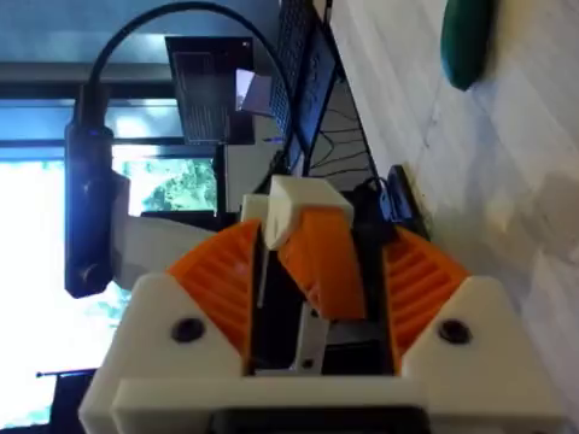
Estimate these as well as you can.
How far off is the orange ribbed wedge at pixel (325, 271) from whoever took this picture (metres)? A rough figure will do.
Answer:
I'd say 0.16 metres.
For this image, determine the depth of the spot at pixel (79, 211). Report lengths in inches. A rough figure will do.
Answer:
Its depth is about 12 inches.
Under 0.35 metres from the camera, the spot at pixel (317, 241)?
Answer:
yes
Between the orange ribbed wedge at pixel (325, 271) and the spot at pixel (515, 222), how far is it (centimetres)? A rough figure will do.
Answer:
It comes to 20 centimetres.
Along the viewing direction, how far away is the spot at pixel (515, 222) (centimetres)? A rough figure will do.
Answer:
30 centimetres, roughly.
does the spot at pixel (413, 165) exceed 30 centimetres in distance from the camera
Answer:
yes
